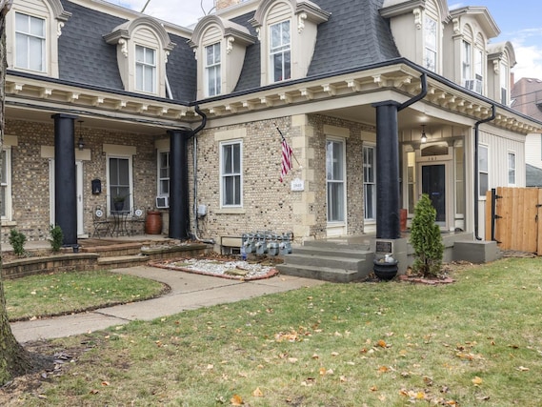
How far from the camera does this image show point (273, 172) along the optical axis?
39.8 ft

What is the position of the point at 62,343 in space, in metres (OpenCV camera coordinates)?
(-2.18, 1.46, 5.05)

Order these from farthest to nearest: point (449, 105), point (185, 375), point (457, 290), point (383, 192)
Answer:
point (449, 105), point (383, 192), point (457, 290), point (185, 375)

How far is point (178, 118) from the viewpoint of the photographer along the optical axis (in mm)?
13807

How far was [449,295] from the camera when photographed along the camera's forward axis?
7861 millimetres

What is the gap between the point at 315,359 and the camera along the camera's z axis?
4680 millimetres

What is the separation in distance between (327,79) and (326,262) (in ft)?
12.9

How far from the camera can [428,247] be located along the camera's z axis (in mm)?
9310

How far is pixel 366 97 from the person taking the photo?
10.5 meters

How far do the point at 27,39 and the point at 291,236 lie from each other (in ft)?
25.2

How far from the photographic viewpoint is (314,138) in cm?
1183

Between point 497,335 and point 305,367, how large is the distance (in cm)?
238

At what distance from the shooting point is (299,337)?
5.45m

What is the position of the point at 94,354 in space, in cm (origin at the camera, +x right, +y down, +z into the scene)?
(-171, 146, 471)

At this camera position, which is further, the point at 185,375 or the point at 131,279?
the point at 131,279

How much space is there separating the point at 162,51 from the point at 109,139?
9.84ft

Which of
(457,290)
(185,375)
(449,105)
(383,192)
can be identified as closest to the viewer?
(185,375)

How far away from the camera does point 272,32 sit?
488 inches

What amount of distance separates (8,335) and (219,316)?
2817 mm

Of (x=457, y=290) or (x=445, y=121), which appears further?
(x=445, y=121)

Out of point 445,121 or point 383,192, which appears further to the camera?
point 445,121

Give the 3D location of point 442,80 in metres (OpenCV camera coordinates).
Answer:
(3.80, -2.73, 10.94)

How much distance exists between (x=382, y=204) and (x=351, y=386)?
21.5ft
